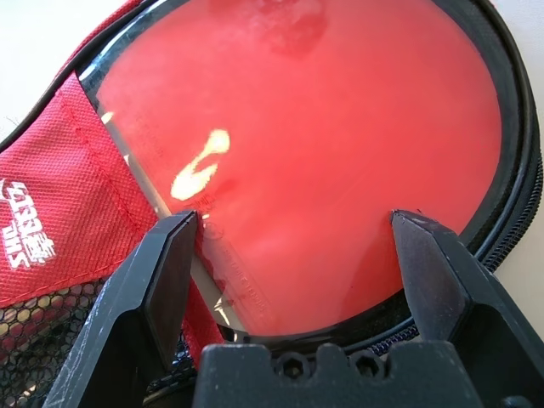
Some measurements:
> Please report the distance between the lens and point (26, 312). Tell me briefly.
The distance between the lens and point (26, 312) is 10.5 centimetres.
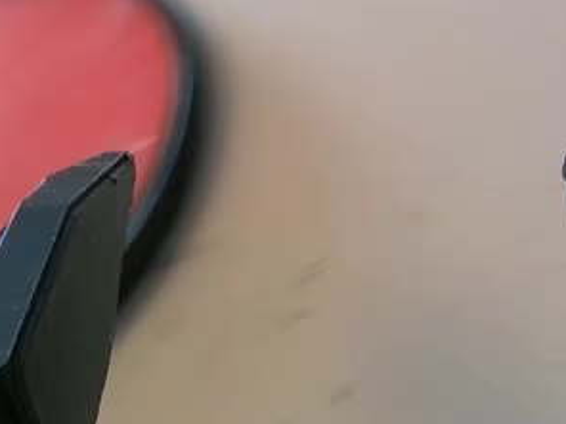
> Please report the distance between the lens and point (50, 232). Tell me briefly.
The distance between the lens and point (50, 232) is 9.5 centimetres.
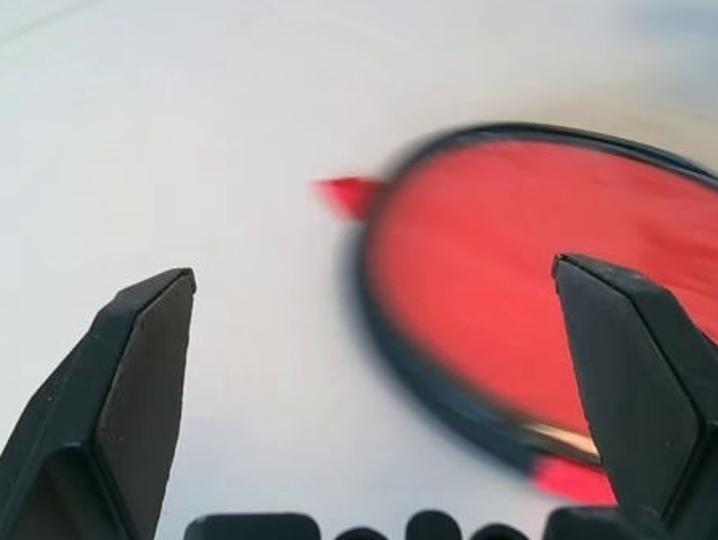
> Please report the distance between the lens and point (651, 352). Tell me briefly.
The distance between the lens and point (651, 352) is 9.0 centimetres.
